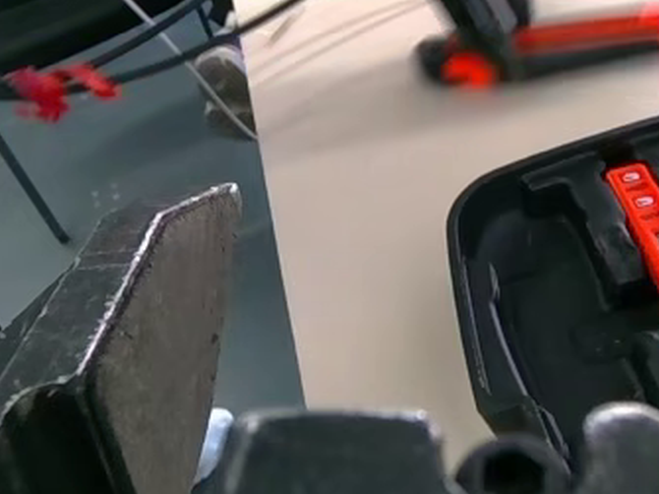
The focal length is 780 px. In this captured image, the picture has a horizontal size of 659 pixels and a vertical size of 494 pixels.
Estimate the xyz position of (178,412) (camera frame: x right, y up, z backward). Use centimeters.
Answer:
(-1.4, -1.6, -7.9)

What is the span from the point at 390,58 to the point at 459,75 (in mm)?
48

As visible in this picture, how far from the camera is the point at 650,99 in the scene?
1.017 ft

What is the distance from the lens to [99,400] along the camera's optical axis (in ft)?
0.21

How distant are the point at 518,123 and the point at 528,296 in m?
0.10

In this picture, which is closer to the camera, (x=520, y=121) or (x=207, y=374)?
(x=207, y=374)

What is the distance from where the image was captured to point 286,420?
5.8 cm

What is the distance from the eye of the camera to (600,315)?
255 mm

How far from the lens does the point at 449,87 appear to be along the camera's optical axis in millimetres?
366

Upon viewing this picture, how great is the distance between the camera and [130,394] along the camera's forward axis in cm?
7.0

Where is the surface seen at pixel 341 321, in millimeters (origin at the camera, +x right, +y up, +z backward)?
(5, -28, -295)

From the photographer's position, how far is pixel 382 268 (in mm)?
305

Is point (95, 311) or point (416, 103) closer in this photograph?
point (95, 311)

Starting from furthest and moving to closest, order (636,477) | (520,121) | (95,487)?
(520,121) → (95,487) → (636,477)

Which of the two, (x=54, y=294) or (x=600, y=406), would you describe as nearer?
(x=54, y=294)

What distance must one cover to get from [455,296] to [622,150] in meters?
0.09

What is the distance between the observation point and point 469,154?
1.084 ft

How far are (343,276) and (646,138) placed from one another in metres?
0.13

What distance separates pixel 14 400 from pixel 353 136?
31.2 cm

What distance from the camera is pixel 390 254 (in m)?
0.31

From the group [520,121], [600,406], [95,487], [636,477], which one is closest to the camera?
[636,477]

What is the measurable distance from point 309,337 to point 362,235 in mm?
51

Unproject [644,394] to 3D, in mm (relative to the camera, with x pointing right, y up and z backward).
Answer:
(96, -46, -231)
